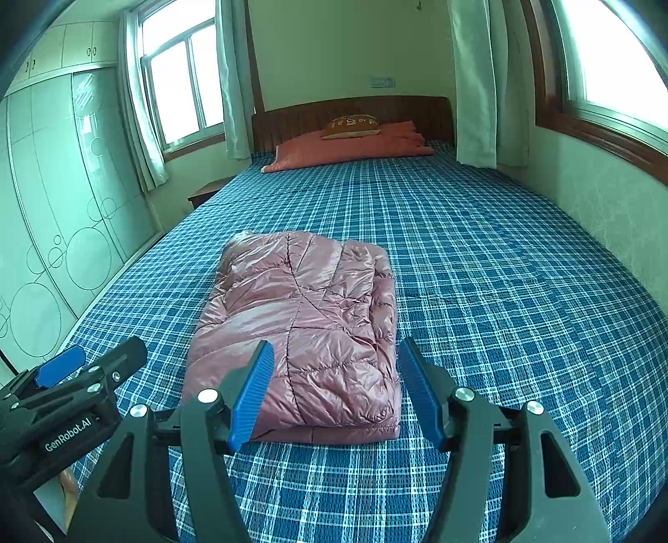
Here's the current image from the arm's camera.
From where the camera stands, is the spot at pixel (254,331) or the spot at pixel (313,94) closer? The spot at pixel (254,331)
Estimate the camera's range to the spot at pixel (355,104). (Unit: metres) Around 1.51 m
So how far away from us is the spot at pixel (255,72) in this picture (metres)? Around 1.38 m
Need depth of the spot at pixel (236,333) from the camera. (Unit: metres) Around 0.25 m
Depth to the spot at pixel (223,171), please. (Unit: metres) Around 1.79 m
